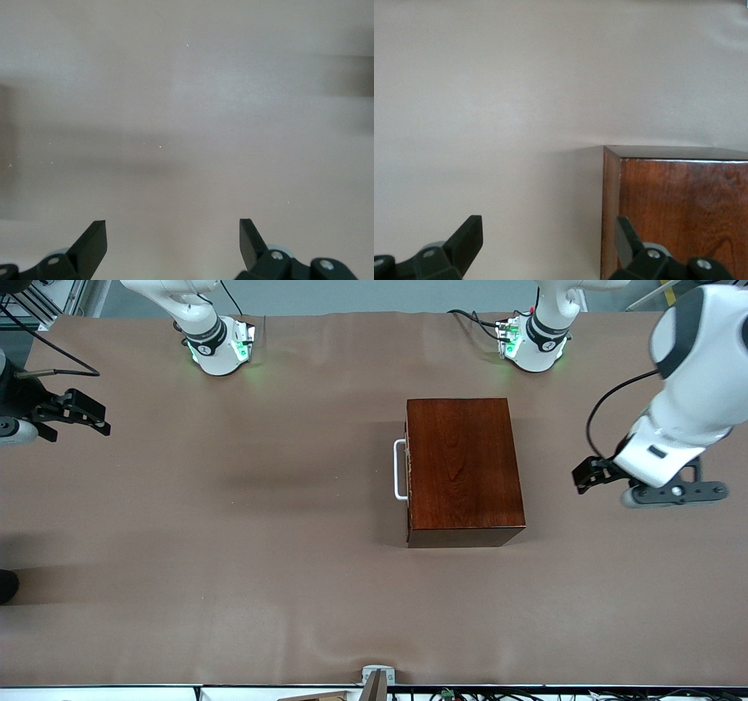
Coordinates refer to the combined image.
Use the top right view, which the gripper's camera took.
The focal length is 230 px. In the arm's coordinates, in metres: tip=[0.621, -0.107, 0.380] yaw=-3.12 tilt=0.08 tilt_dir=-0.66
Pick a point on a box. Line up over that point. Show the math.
Box: at (683, 210)
Where the gripper would land: (569, 162)
Error right in the picture ~ 0.175 m
Error up in the picture ~ -0.048 m
Picture right, in the arm's axes = (cos(yaw), sin(yaw)) = (cos(-3.12), sin(-3.12)) = (-1.000, -0.022)
Picture up, in the arm's axes = (-sin(yaw), cos(yaw)) = (0.022, -1.000)
Move = error right * picture right + error up * picture up = 0.175 * (-1.000, -0.022) + (-0.048) * (0.022, -1.000) = (-0.176, 0.044) m
Target = tip + move = (0.621, -0.107) + (-0.176, 0.044) = (0.445, -0.063) m
Distance to move = sqrt((-0.176)**2 + 0.044**2) = 0.181 m
Lined up to begin with (within 0.02 m)? 0.181 >= 0.02, so no
